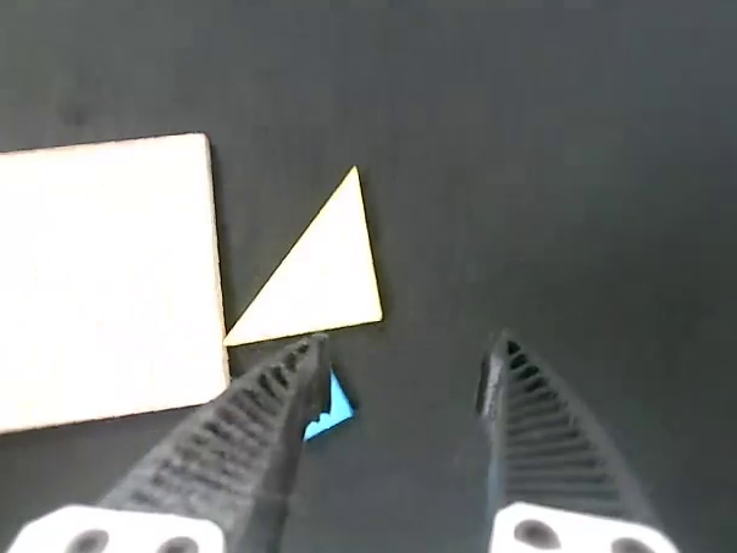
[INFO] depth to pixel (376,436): 23.1 cm.
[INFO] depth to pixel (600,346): 23.5 cm.
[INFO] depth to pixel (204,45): 26.1 cm.
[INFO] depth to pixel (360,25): 26.1 cm.
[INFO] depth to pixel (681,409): 23.0 cm.
